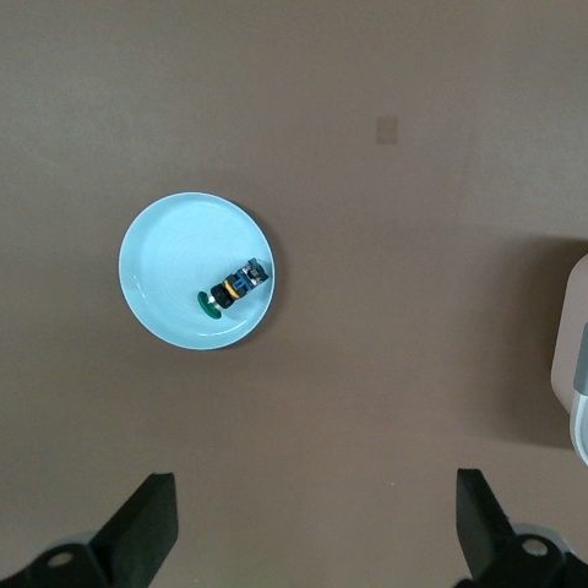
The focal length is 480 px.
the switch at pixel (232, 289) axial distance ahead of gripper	37.4 centimetres
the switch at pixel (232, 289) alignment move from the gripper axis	Left by 12.2 centimetres, then up by 4.0 centimetres
